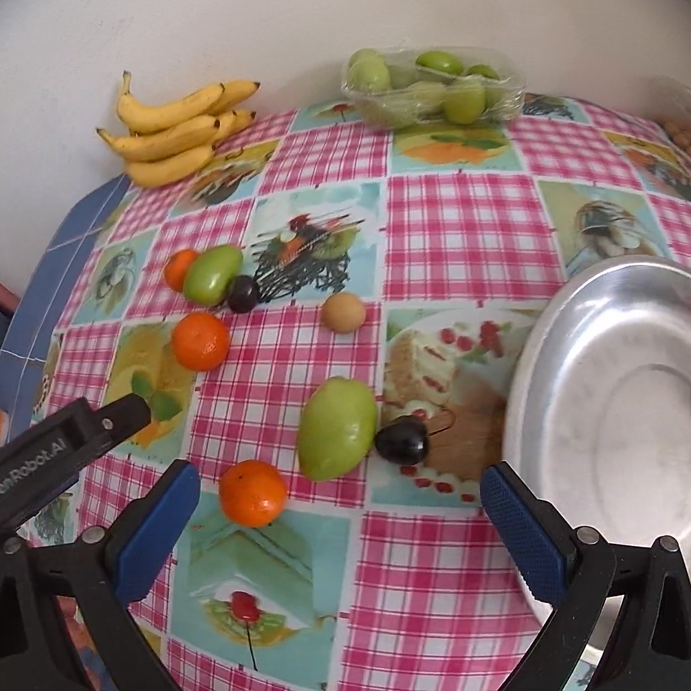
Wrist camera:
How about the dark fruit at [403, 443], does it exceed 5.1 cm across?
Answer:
No
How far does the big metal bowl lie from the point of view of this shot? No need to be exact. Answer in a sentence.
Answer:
The big metal bowl sits about 14 cm away.
